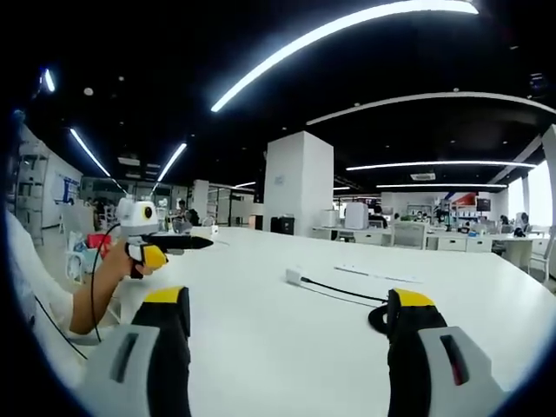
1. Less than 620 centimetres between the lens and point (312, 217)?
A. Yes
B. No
A.
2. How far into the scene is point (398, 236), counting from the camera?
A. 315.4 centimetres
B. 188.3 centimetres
B.
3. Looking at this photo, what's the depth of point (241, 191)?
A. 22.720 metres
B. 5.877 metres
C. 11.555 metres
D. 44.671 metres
B.
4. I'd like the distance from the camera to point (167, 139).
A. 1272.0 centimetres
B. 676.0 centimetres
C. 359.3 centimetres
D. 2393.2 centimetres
C.
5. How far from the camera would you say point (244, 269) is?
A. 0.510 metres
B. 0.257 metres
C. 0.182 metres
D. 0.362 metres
A.
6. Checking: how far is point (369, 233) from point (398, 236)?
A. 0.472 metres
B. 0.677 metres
A.
